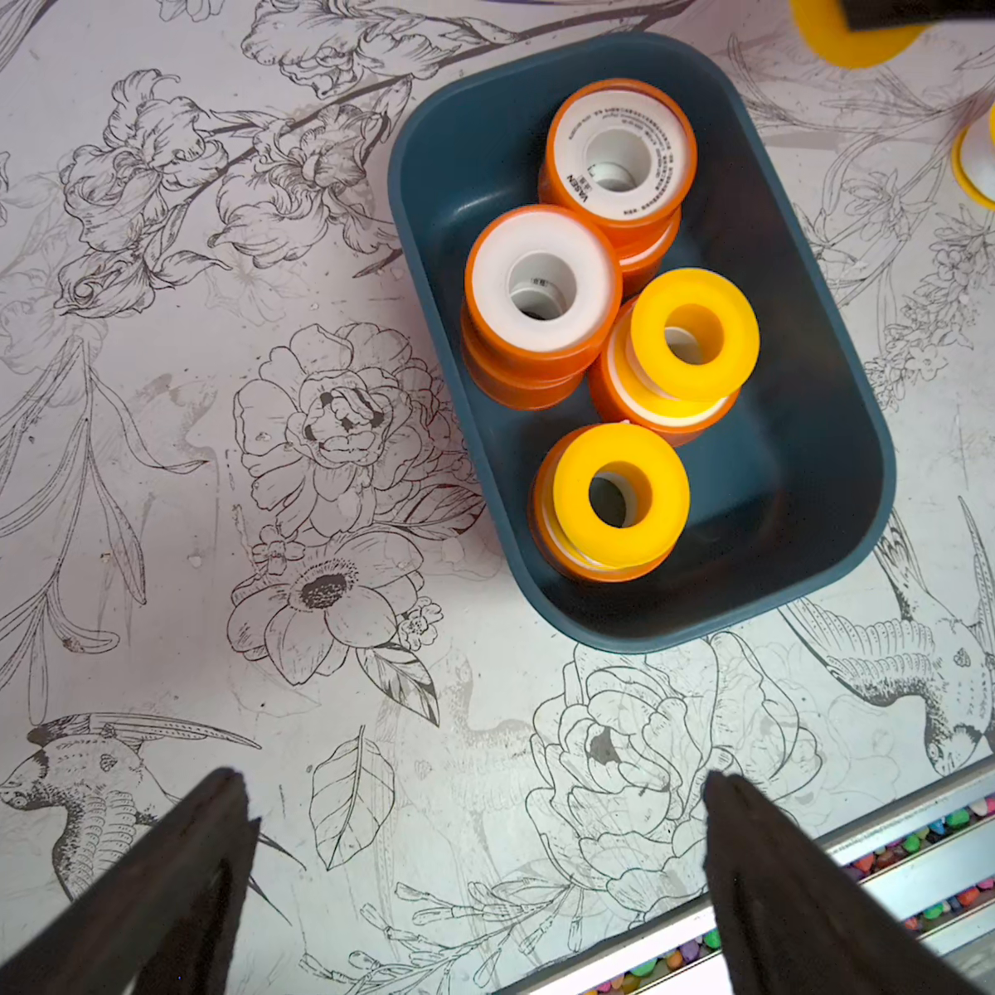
The width of the yellow spool @ 692,316 is 2.3 inches.
